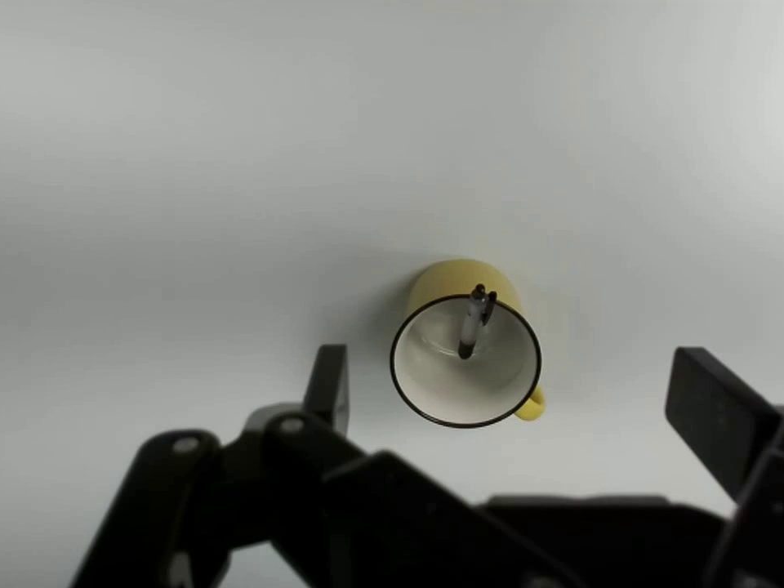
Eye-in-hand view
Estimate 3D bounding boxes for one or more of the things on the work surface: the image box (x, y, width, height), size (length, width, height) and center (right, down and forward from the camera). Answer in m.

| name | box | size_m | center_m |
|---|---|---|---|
| yellow enamel mug | [390, 259, 156, 169] | [0.103, 0.097, 0.090] | [0.049, 0.029, 0.402] |

